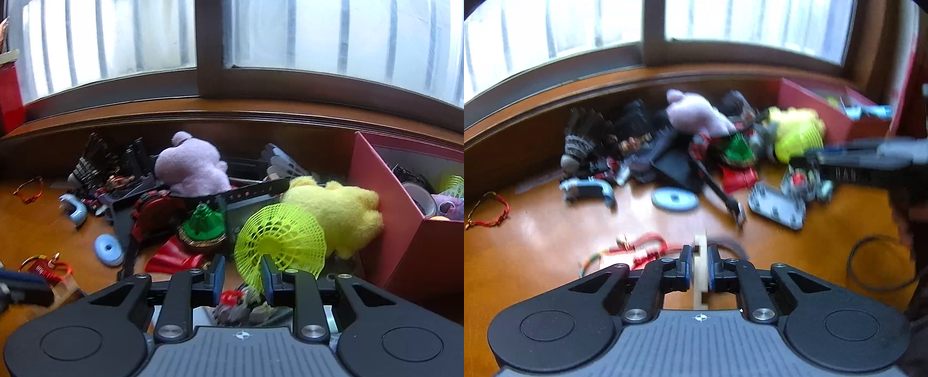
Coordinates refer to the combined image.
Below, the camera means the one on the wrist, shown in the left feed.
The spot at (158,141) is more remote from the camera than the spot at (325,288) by 24.9 cm.
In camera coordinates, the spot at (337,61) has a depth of 44.7 cm.
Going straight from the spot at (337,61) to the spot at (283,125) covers 30.0 cm.
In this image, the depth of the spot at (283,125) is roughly 29.6 cm.
